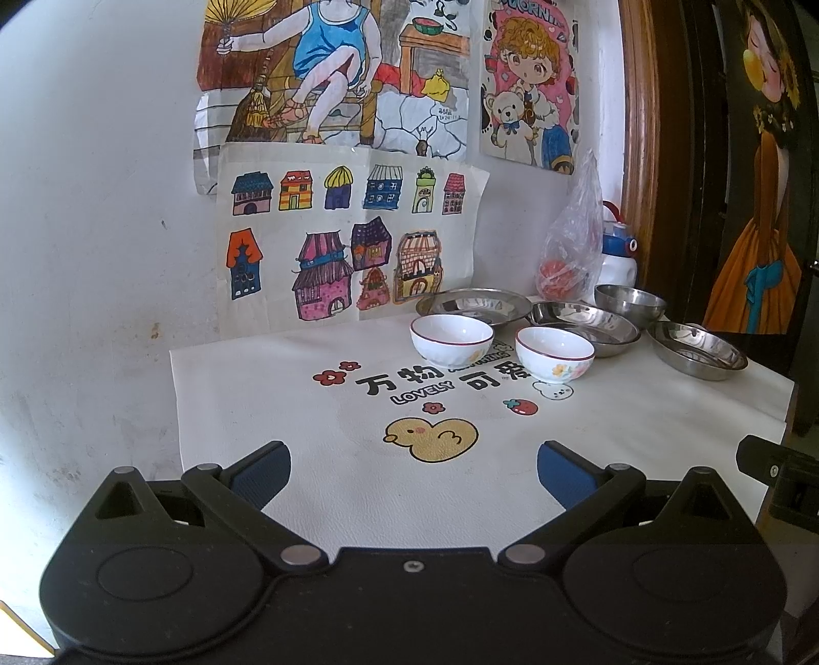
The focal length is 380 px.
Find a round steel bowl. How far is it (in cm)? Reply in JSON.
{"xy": [496, 308], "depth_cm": 53.5}
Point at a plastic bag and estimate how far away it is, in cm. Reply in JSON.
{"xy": [569, 264], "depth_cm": 60.8}
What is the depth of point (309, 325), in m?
0.479
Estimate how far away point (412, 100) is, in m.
0.431
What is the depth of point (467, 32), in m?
0.419
